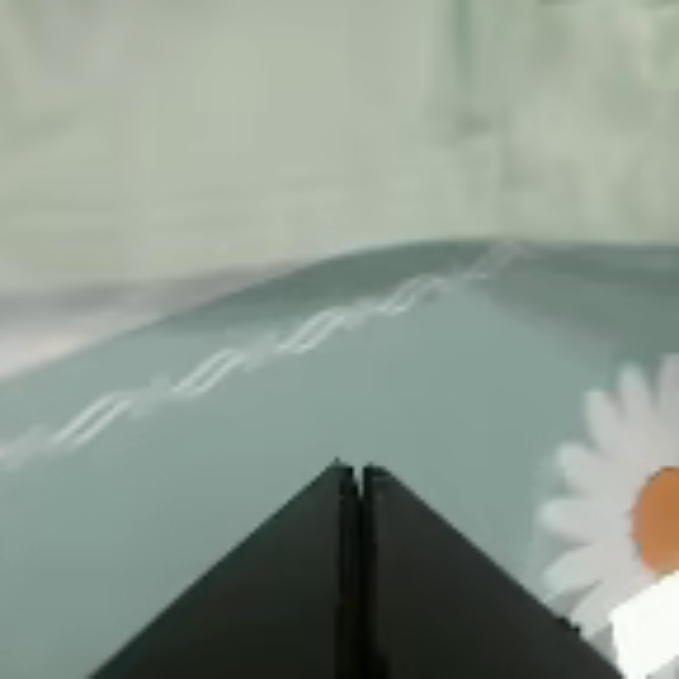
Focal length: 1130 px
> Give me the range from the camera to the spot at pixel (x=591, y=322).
Approx. 39.3 cm.
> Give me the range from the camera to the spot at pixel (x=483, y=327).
Approx. 36.9 cm.
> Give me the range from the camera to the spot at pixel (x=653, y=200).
Approx. 40.8 cm.
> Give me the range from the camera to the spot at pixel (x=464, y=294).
Approx. 36.5 cm.
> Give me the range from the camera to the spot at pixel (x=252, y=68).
Approx. 32.6 cm.
